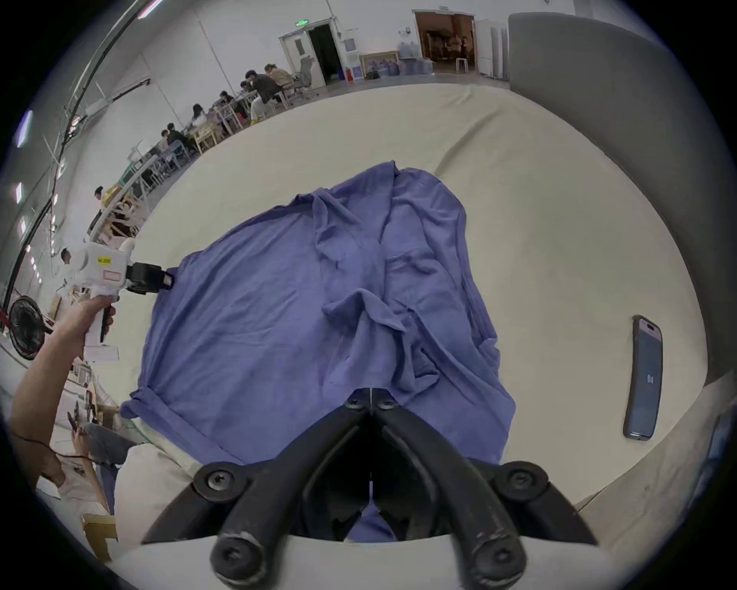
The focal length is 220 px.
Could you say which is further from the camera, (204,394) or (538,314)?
(204,394)

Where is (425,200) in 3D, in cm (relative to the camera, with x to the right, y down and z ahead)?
(7.9, -13.2, 28.0)

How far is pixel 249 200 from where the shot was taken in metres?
0.393

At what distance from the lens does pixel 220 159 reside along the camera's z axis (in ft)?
2.292

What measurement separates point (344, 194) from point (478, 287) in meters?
0.235

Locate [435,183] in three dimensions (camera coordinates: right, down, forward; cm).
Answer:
(10.1, -16.7, 29.1)

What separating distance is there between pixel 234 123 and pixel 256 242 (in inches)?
229.06

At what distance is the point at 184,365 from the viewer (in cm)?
24.3

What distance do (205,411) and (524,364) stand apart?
0.374 meters

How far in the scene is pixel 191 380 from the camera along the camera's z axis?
23.3 centimetres

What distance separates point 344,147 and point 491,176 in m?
0.320

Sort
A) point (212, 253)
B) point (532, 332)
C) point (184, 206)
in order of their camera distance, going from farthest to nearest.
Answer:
point (184, 206) → point (212, 253) → point (532, 332)

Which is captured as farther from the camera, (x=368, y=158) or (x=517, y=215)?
(x=368, y=158)

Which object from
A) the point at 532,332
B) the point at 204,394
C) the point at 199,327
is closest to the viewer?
the point at 532,332

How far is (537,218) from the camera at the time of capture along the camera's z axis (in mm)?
233

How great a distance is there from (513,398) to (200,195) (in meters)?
0.873

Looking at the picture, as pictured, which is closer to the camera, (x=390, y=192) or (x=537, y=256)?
(x=537, y=256)

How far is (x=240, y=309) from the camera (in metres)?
0.268

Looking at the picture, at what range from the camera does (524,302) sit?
0.191 m

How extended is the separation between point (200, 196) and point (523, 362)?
2.832 ft

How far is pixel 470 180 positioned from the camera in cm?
28.9

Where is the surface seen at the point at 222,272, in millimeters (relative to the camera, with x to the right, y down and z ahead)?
(-237, -37, 301)

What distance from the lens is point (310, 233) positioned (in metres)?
0.304
